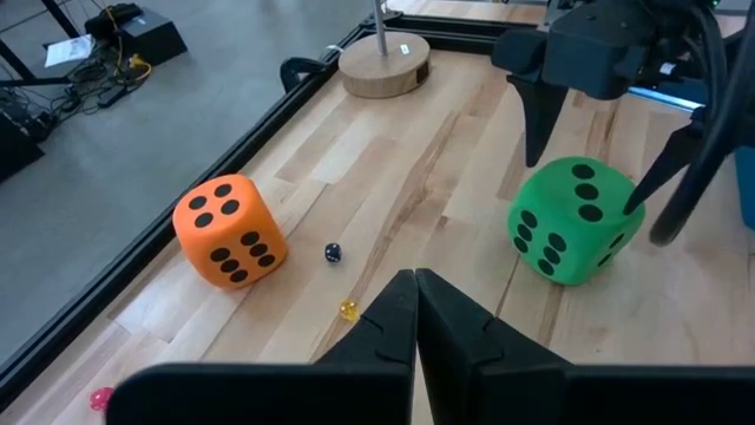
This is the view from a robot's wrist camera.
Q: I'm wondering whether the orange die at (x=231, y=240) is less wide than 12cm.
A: yes
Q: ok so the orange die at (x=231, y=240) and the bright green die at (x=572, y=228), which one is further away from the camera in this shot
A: The orange die sits farther back.
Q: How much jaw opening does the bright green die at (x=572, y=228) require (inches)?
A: Something like 4in.
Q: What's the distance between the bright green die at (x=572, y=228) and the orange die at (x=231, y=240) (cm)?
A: About 28cm.
